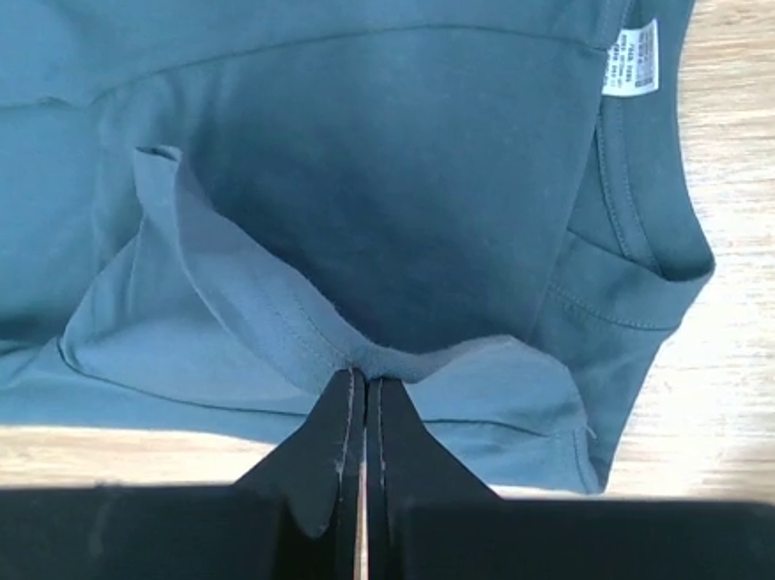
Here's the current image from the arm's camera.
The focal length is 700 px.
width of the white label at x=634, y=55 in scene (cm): 1.8
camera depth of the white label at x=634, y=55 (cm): 26.4
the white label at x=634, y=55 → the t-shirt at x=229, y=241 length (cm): 16.9
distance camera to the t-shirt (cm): 22.5
